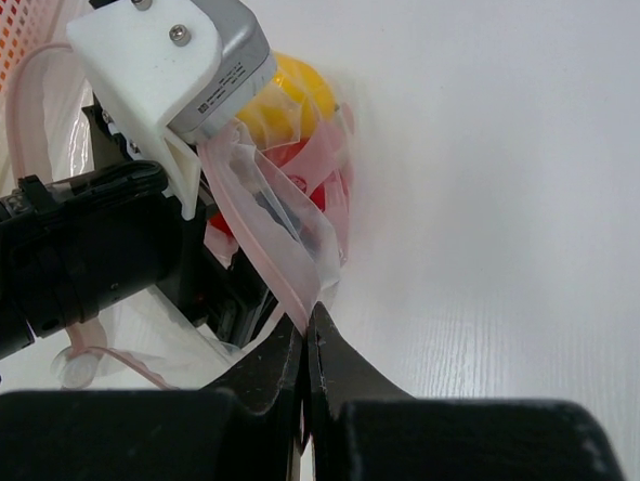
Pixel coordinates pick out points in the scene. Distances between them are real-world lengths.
how far between pixel (274, 99) and pixel (481, 209)
Tell me briefly. Answer: 179 millimetres
For this image, determine the depth of pixel (167, 137). Tell me briefly. Answer: Estimated at 133 millimetres.
For pixel (274, 99) and pixel (127, 186), which is farther from the camera? Answer in a sentence. Answer: Pixel (274, 99) is further.
Give the depth of pixel (507, 26) relative to the camera. Tell me briefly. Answer: 366 millimetres, roughly.
